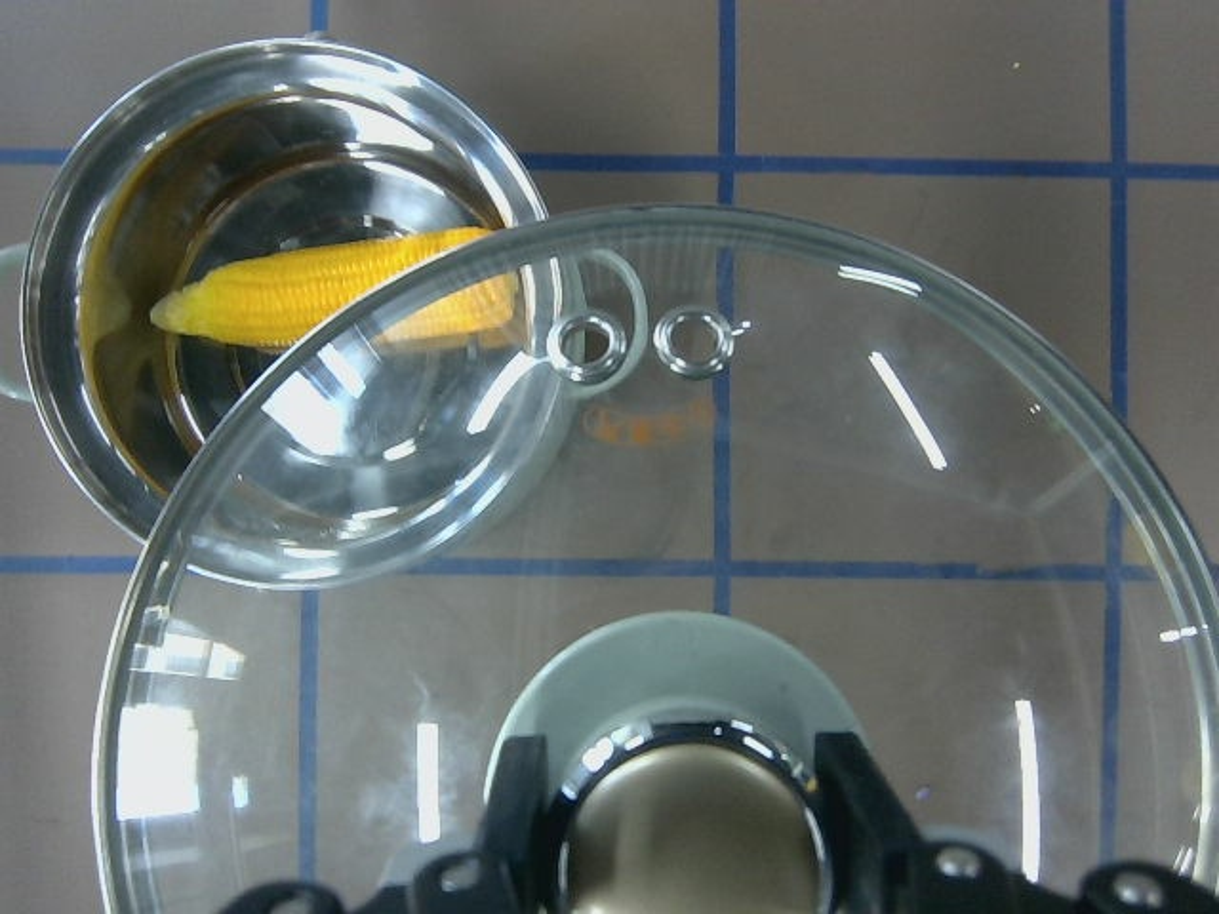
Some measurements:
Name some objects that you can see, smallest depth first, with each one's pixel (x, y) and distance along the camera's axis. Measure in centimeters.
- yellow corn cob: [269, 301], 42.7 cm
- stainless steel pot: [261, 147], 43.4 cm

